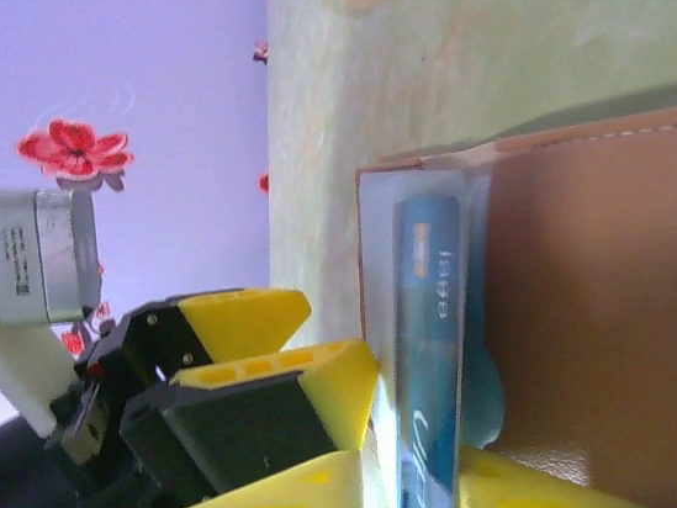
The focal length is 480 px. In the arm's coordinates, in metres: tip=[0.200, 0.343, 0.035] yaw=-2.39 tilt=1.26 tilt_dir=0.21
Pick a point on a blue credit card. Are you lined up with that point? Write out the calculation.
Blue credit card: pixel (429, 393)
Going straight down, the gripper lands at: (404, 471)
Error right in the picture ≈ 0.009 m
Error up in the picture ≈ 0.016 m
Picture right, in the arm's axes = (cos(yaw), sin(yaw)) = (cos(-2.39), sin(-2.39)) = (-0.731, -0.683)
Picture up, in the arm's axes = (-sin(yaw), cos(yaw)) = (0.683, -0.731)
Move = error right * picture right + error up * picture up = 0.009 * (-0.731, -0.683) + 0.016 * (0.683, -0.731) = (0.004, -0.018) m
Target = tip + move = (0.200, 0.343) + (0.004, -0.018) = (0.204, 0.325) m
Distance to move = sqrt(0.004^2 + (-0.018)^2) = 0.018 m
Lined up (within 0.02 m)? 0.018 < 0.02, so yes
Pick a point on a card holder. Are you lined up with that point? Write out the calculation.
Card holder: pixel (614, 295)
Going straight down, the gripper lands at: (404, 471)
Error right in the picture ≈ 0.029 m
Error up in the picture ≈ 0.032 m
Picture right, in the arm's axes = (cos(yaw), sin(yaw)) = (cos(-2.39), sin(-2.39)) = (-0.731, -0.683)
Picture up, in the arm's axes = (-sin(yaw), cos(yaw)) = (0.683, -0.731)
Move = error right * picture right + error up * picture up = 0.029 * (-0.731, -0.683) + 0.032 * (0.683, -0.731) = (0.001, -0.043) m
Target = tip + move = (0.200, 0.343) + (0.001, -0.043) = (0.201, 0.300) m
Distance to move = sqrt(0.001^2 + (-0.043)^2) = 0.043 m
Lined up (within 0.02 m)? 0.043 >= 0.02, so no
